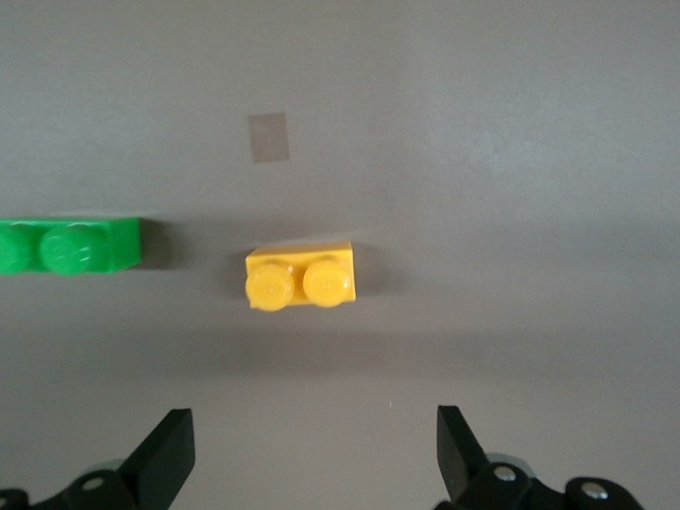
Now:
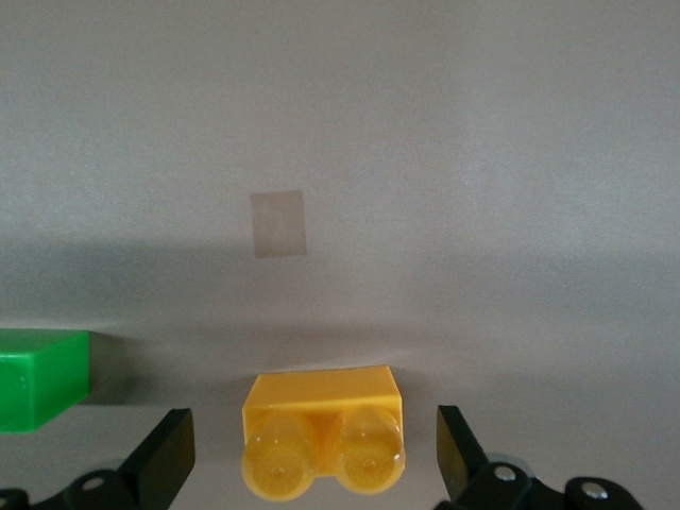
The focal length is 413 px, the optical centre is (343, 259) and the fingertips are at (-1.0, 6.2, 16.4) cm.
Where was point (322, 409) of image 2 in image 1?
[299, 261]
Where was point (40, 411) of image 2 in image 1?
[116, 262]
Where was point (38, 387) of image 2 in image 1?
[114, 245]
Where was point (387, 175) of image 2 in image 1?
[347, 100]
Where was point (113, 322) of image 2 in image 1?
[154, 210]
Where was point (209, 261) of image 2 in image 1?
[220, 165]
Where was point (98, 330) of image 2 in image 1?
[145, 217]
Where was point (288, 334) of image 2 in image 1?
[278, 217]
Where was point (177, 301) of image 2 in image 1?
[199, 194]
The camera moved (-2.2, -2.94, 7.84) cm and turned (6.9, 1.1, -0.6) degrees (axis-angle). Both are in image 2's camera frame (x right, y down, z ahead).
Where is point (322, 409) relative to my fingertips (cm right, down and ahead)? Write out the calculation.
Same point in image 1: (299, 261)
Lens distortion: small
Without the rotation = (299, 261) rotated by (-6.9, -1.1, 0.6) degrees = (290, 311)
Shift in y = 311 - 409 = -98 px
Pixels from centre = 311 - 259 = 52 px
Depth = (focal length * move down - pixels from centre * move ahead) / shift = (413 * (-2.94) - 52 * 7.84) / (-98) = (-1214.22 - 407.68) / (-98) = -1621.9 / (-98) = 16.6 cm
Right of the camera = (x - centre x) * depth / focal length = (322 - 343) * 16.6 / 413 = -0.8 cm
Down from the camera = (y - centre y) * depth / focal length = (409 - 259) * 16.6 / 413 = 6.0 cm
From the fingertips = (right, down, depth) - fingertips = (-0.8, 6.0, 16.6) - (-1.0, 6.2, 16.4) = (0.2, -0.2, 0.2) cm
Would closing now pinch that exact spot? yes
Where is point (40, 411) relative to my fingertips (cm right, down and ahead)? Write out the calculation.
Same point in image 1: (116, 262)
Lens distortion: small
Without the rotation = (116, 262) rotated by (-6.9, -1.1, 0.6) degrees = (103, 310)
Shift in y = 310 - 411 = -101 px
Pixels from centre = 310 - 259 = 51 px
Depth = (focal length * move down - pixels from centre * move ahead) / shift = (413 * (-2.94) - 51 * 7.84) / (-101) = (-1214.22 - 399.84) / (-101) = -1614.06 / (-101) = 16.0 cm
Right of the camera = (x - centre x) * depth / focal length = (40 - 343) * 16.0 / 413 = -11.7 cm
Down from the camera = (y - centre y) * depth / focal length = (411 - 259) * 16.0 / 413 = 5.9 cm
From the fingertips = (right, down, depth) - fingertips = (-11.7, 5.9, 16.0) - (-1.0, 6.2, 16.4) = (-10.7, -0.3, -0.4) cm
Would closing now pinch that exact spot? no
